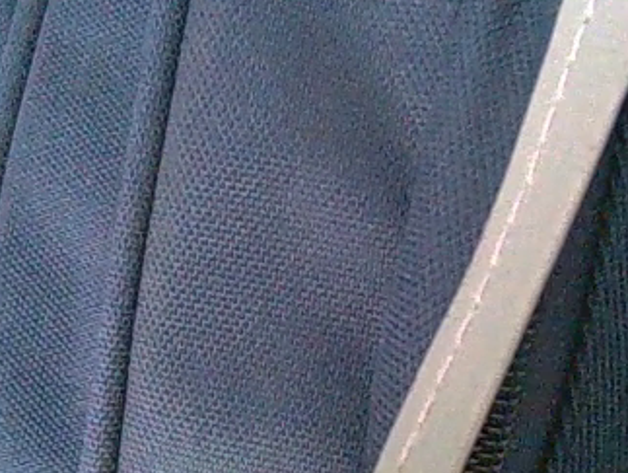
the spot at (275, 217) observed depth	99 millimeters
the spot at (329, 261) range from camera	97 millimeters
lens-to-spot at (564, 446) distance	87 millimeters
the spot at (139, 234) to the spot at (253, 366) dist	24 millimeters
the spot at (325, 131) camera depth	97 millimeters
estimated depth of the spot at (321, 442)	96 millimeters
